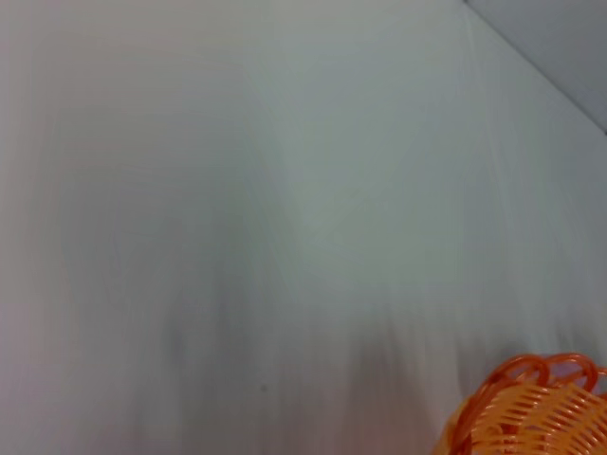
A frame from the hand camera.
Q1. Guess how far the spot at (194, 270) is from the lens.
A1. approximately 195 mm

Q2. Is the spot at (568, 22) at less than 300 mm from the camera?
A2. no

Q3. Find the distance between the spot at (314, 160) and the camera.
A3. approximately 265 mm

Q4. Farther one, the spot at (131, 440) or the spot at (407, 246)?
A4. the spot at (407, 246)

Q5. camera distance: the spot at (604, 274) less than the spot at (304, 321)?
A5. no

Q6. Find the distance between the spot at (604, 274) and the spot at (131, 440).
A6. approximately 525 mm

